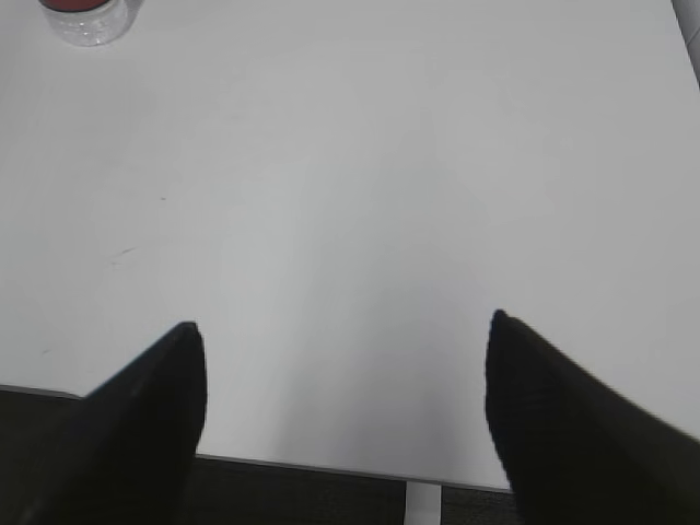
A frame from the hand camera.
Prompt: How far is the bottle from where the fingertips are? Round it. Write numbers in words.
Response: forty-one centimetres

